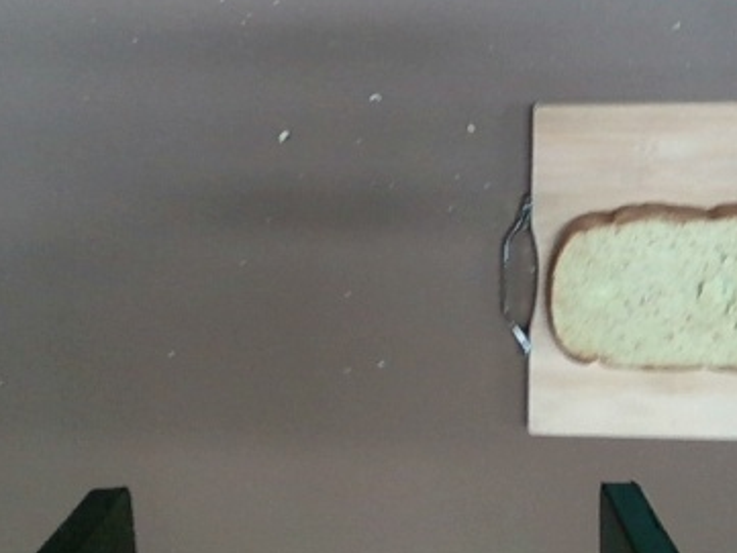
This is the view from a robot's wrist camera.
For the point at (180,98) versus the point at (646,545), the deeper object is the point at (180,98).
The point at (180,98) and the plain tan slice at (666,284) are 33.9 cm apart.
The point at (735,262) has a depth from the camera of 48.5 cm.
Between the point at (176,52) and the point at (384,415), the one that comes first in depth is the point at (176,52).
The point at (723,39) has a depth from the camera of 45.2 cm.
